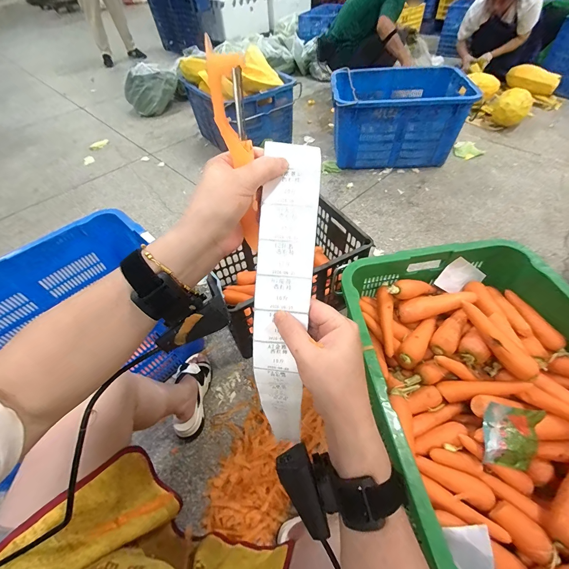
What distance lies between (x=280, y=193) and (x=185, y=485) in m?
0.826

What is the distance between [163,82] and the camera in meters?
2.198

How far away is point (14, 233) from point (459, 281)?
81.27 inches

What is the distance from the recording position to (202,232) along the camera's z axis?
0.233 meters

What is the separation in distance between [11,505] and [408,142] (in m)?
1.821

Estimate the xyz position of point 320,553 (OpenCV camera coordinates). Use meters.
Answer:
(0.040, 0.300, 0.319)

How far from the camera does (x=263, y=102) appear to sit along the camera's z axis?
1.521m

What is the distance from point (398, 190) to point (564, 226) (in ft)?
2.355

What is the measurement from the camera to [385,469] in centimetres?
22.3

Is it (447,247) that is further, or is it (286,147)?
(447,247)

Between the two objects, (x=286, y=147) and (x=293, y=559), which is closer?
(x=286, y=147)

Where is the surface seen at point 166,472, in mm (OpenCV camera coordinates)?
(-325, 516, 785)

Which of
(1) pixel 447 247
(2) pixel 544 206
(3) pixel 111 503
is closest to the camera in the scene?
(3) pixel 111 503

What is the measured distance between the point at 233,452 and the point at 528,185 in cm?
178.6

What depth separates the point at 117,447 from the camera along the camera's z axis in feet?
1.459

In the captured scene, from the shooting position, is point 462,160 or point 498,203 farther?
point 462,160

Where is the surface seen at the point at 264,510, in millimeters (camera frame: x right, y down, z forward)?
(-48, 553, 698)

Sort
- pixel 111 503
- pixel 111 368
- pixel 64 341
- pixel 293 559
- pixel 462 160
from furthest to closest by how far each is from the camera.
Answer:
pixel 462 160 > pixel 111 503 > pixel 293 559 > pixel 111 368 > pixel 64 341

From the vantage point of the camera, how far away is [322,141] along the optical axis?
1.973 metres

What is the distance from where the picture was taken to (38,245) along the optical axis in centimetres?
82.3

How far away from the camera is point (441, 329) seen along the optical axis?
691 mm

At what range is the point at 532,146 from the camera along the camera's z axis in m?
1.675

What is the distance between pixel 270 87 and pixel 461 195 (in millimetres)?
1136
